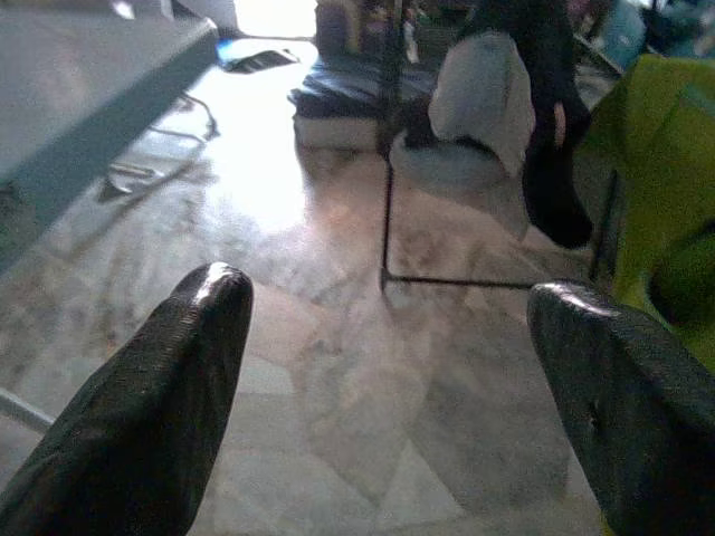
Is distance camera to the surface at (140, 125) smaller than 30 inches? yes
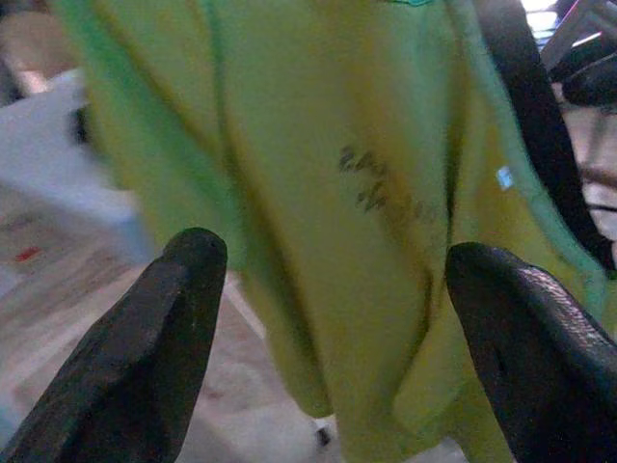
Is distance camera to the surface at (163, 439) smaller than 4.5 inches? yes
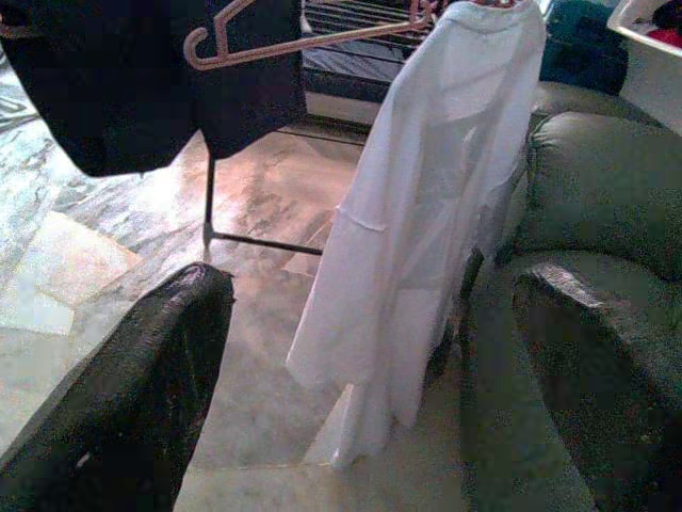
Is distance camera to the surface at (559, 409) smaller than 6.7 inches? yes
